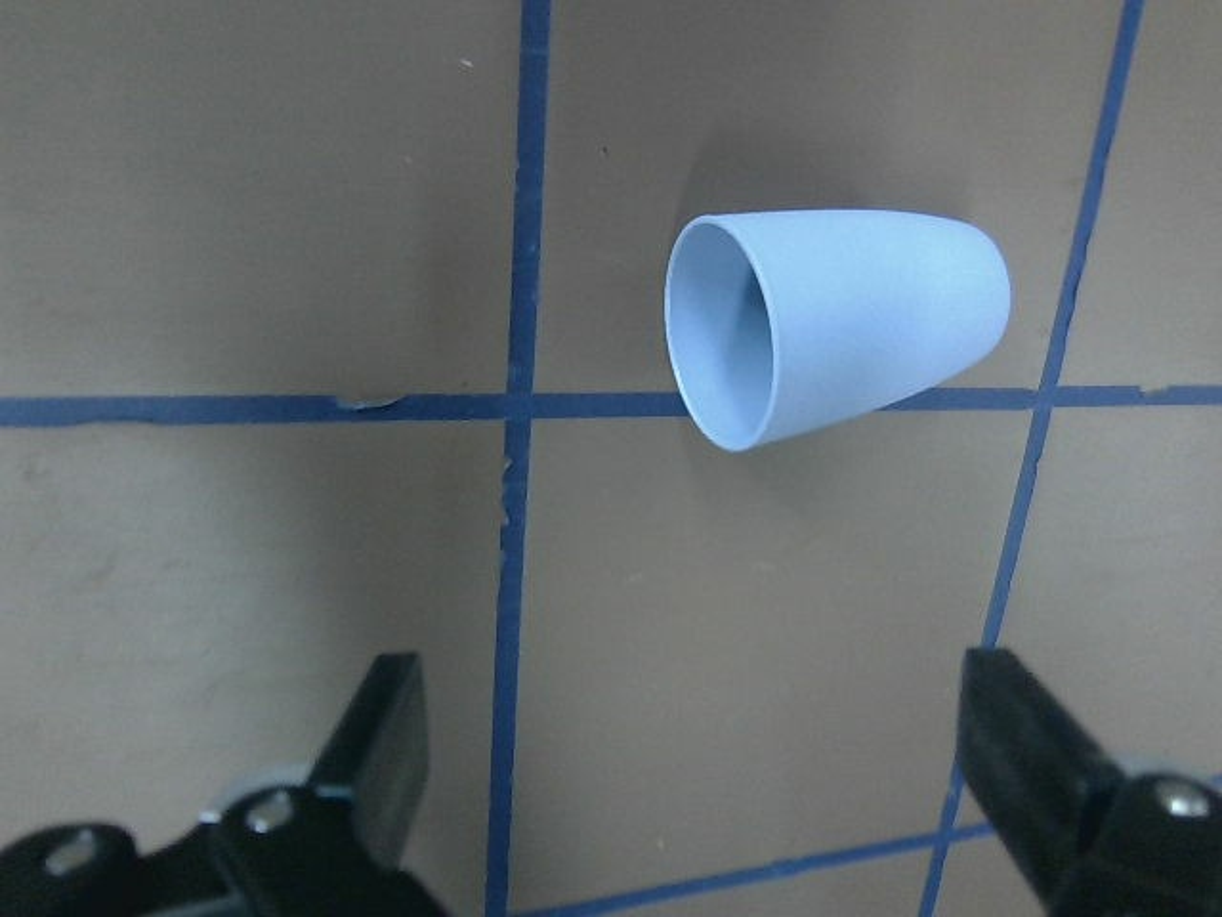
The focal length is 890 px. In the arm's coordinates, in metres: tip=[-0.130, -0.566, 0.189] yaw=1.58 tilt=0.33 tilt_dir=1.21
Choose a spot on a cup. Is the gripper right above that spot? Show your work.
Cup: pixel (808, 316)
Spot straight below the gripper: (512, 408)
Gap right in the picture ≈ 0.080 m
Gap up in the picture ≈ 0.039 m
Picture right, in the arm's axes = (cos(yaw), sin(yaw)) = (cos(1.58), sin(1.58)) = (-0.009, 1.000)
Picture up, in the arm's axes = (-sin(yaw), cos(yaw)) = (-1.000, -0.009)
Move = gap right × picture right + gap up × picture up = 0.080 × (-0.009, 1.000) + 0.039 × (-1.000, -0.009) = (-0.040, 0.080) m
Target = tip + move = (-0.130, -0.566) + (-0.040, 0.080) = (-0.170, -0.486) m
Distance to move = √((-0.040)² + 0.080²) = 0.089 m
Lined up (within 0.02 m)? 0.089 ≥ 0.02, so no
